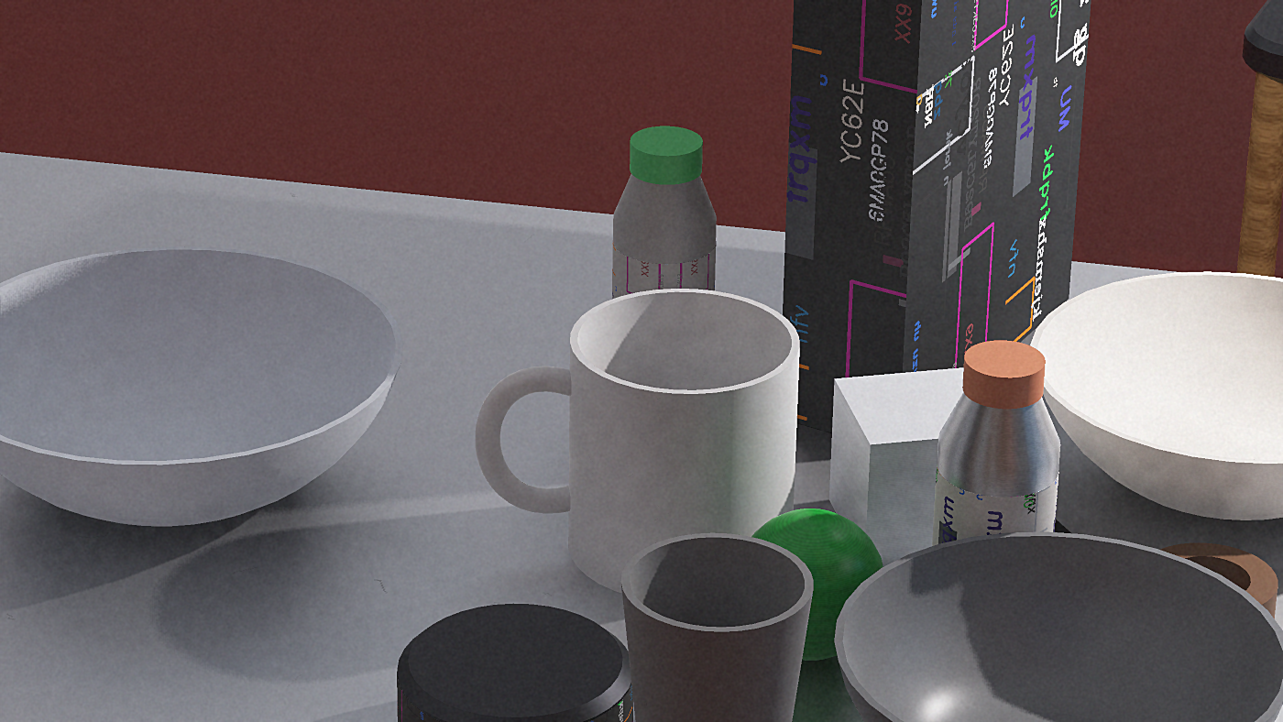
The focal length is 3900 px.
In the real scene, the point at [882, 173] and the point at [283, 3] are separated by 2.57 m, point to point.
The camera is separated from the point at [335, 116] by 3.81 m.
The point at [283, 3] is more remote from the camera than the point at [882, 173] by 2.51 m.
From where the picture was taken, the bowl at [185, 380] is about 1.63 m away.
